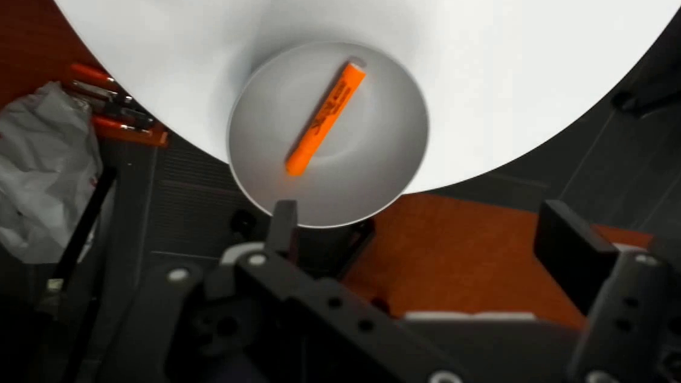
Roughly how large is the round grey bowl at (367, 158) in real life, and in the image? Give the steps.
Real span ≈ 17.1 cm
Edge pixels: (227, 135), (427, 135)
Apparent span = 427 - 227 = 200 px
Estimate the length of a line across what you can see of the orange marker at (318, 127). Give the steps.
Real span ≈ 11.9 cm
Edge pixels: (289, 173), (358, 66)
Apparent span = √((358 - 289)² + (173 - 66)²) = 127 px
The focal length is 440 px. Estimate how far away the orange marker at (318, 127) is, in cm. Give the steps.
Distance = focal length × real span / apparent span = 440 × 11.9 / 127 = 41.2 cm
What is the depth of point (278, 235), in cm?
13.0
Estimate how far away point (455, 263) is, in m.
1.669
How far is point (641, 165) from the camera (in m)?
1.574
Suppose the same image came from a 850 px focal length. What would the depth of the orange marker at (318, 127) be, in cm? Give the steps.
Distance = focal length × real span / apparent span = 850 × 11.9 / 127 = 79.6 cm
